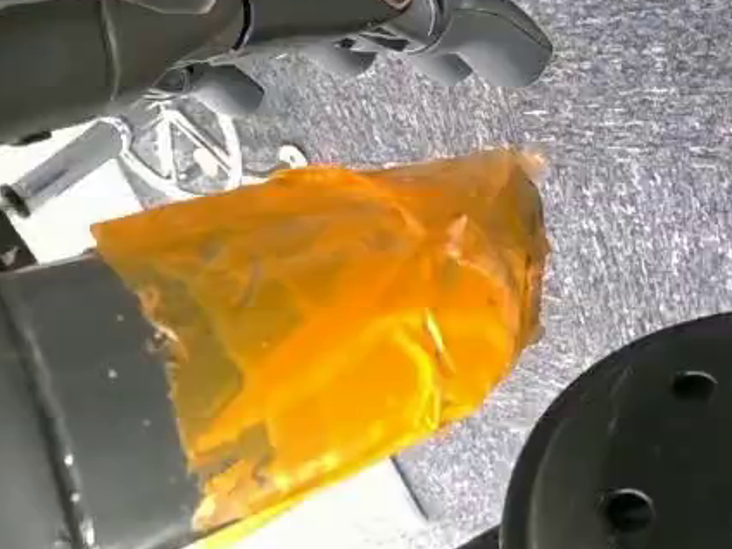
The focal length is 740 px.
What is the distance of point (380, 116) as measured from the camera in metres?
0.880

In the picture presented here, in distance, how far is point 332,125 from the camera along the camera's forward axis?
933 mm

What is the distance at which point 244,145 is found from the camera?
3.470 ft

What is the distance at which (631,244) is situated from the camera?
0.782 meters

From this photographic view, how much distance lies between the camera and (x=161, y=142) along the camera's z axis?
42.34 inches

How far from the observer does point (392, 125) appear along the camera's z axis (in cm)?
87.7

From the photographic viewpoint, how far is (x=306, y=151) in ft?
3.240

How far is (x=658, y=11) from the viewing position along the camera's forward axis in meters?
0.626
